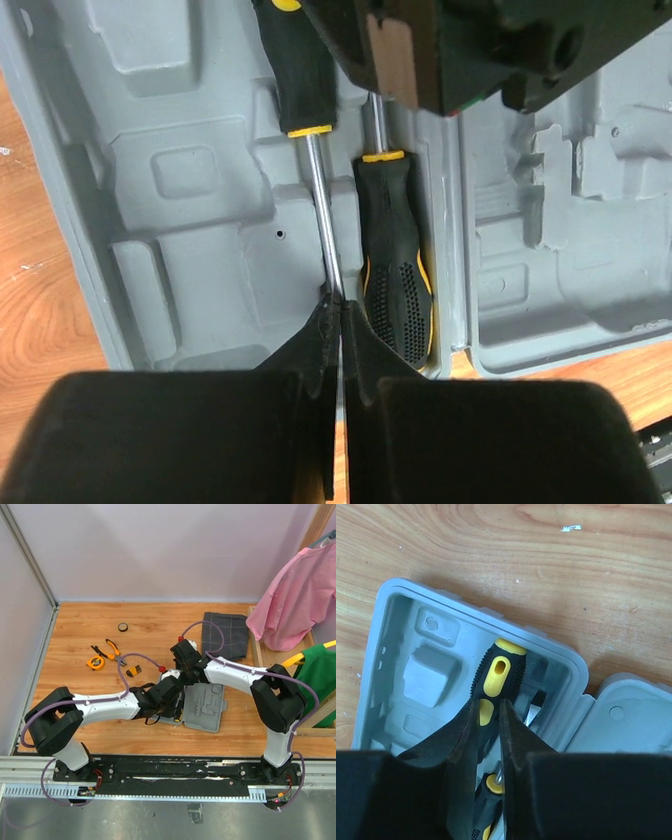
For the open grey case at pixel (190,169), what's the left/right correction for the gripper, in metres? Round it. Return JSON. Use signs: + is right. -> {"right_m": -0.05}
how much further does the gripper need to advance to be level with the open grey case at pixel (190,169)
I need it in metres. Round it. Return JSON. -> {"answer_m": 0.03}
